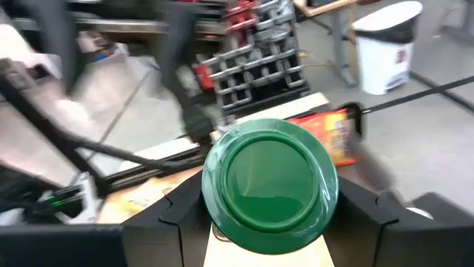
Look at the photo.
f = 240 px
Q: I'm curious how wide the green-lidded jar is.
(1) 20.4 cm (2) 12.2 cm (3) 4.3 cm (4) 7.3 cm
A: (3) 4.3 cm
